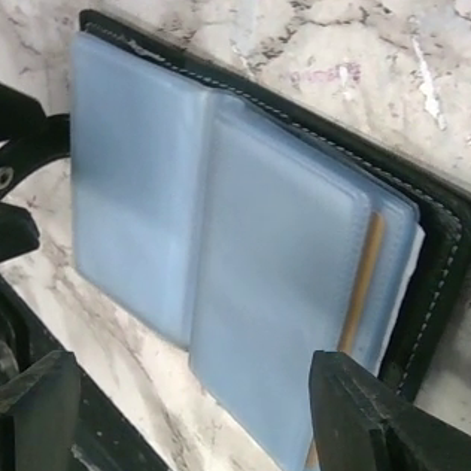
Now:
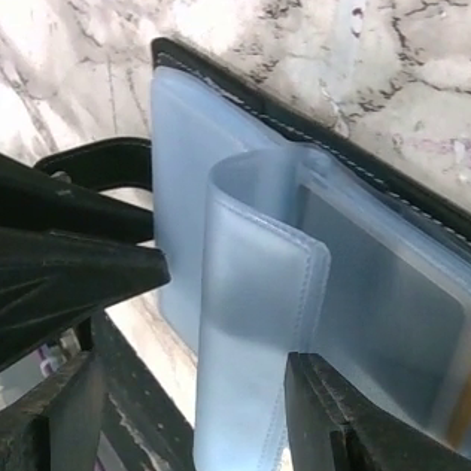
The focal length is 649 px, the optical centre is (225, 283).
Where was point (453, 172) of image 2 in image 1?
[340, 94]
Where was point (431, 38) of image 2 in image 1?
out of view
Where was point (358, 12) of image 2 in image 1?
out of view
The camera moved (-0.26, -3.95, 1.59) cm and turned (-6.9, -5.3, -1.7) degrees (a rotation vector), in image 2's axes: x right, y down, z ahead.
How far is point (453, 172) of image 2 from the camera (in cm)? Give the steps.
Same point in image 1: (340, 94)
Lens distortion: small
With the camera's turn undone = (340, 94) rotated by (6.9, 5.3, 1.7) degrees = (417, 5)
Disparity in y = 5 - 172 = -167 px
Pixels from centre = 5 - 283 = -278 px
Depth = (focal length * move down - pixels from centre * move ahead) / disparity = (649 * (-3.95) - (-278) * 1.59) / (-167) = (-2563.55 - (-442.02)) / (-167) = -2121.53 / (-167) = 12.7 cm
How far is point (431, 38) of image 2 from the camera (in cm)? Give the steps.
Same point in image 1: out of view, so can't triangulate
Depth by eye ~ 12.1 cm
